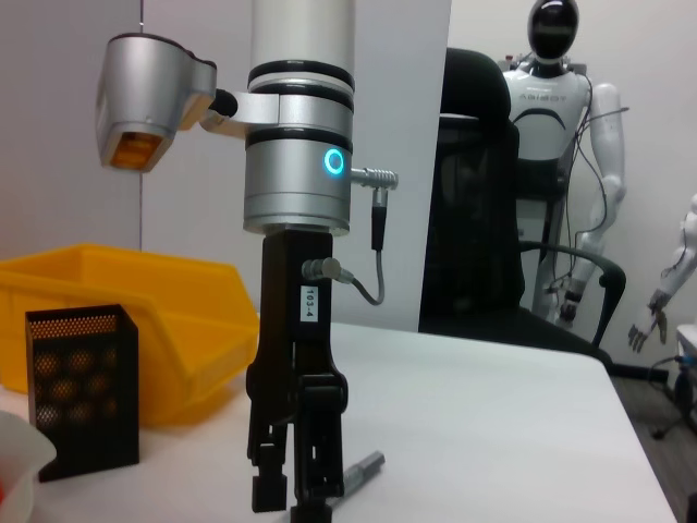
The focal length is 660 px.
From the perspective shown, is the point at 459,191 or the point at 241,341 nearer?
the point at 241,341

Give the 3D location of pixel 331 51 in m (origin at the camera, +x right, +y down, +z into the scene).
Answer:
(-0.006, -0.119, 0.373)

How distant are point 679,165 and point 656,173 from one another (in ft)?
0.29

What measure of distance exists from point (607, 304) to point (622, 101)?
3.730 feet

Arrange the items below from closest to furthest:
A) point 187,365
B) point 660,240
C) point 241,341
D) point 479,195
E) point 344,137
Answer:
point 344,137 < point 187,365 < point 241,341 < point 479,195 < point 660,240

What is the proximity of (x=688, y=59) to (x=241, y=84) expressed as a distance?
2.23m

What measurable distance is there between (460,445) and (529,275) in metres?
2.12

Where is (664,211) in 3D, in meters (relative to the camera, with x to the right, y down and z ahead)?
(1.267, -0.205, 2.627)

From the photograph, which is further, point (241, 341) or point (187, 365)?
point (241, 341)

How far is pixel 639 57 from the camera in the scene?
2.53 meters

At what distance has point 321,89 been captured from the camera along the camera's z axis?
14.65 inches

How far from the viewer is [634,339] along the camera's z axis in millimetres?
2570

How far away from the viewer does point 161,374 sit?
55.1 cm

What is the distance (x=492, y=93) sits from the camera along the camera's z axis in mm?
1968

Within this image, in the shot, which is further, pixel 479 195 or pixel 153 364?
pixel 479 195

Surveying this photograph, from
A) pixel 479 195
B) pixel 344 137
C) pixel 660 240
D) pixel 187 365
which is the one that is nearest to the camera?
pixel 344 137

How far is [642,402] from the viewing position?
8.936ft

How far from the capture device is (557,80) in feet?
7.56

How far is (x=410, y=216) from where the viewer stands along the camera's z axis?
90.8 centimetres

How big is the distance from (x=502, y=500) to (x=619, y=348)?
250.1 centimetres

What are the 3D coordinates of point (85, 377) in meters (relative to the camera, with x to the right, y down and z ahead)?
(-0.183, 0.081, 0.479)

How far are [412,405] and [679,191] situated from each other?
2.36 meters

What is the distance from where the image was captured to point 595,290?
105.68 inches
